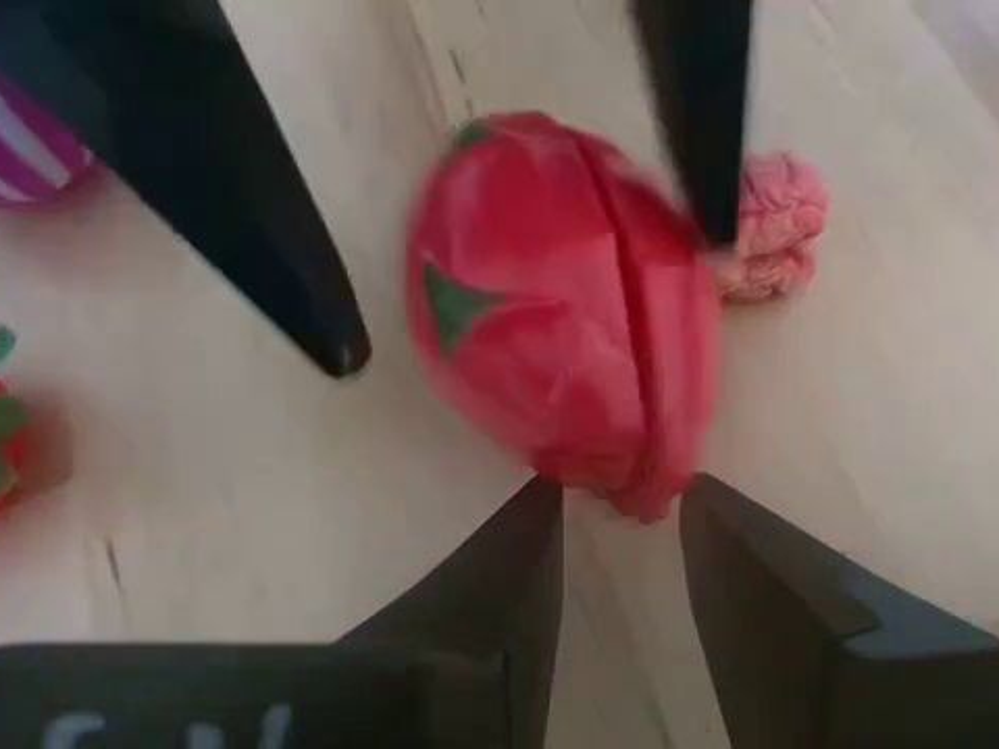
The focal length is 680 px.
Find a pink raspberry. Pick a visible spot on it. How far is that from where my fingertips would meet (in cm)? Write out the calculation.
Where the fingertips would meet: pixel (631, 494), depth ≈ 10.9 cm
Pink raspberry: pixel (781, 217), depth ≈ 11.7 cm
Ahead = object depth − fingertip depth = 11.7 − 10.9 = 0.8 cm
Right of the fingertips ≈ 2.7 cm
Down from the fingertips ≈ -4.7 cm
Distance = √(ahead² + right² + down²) = √(0.8² + 2.7² + (-4.7)²) = 5.5 cm
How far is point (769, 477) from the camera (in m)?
0.122
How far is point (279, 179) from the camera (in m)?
0.094
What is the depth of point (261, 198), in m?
0.087
